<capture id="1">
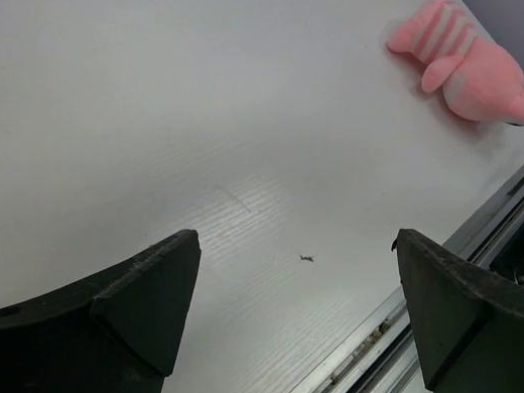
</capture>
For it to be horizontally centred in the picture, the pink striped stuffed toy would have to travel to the left.
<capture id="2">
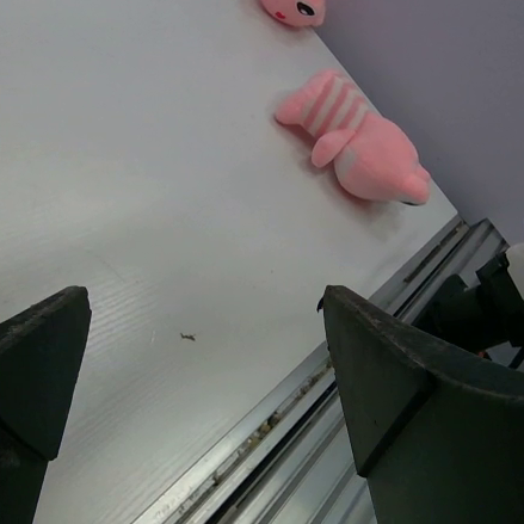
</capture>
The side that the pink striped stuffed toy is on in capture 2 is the right.
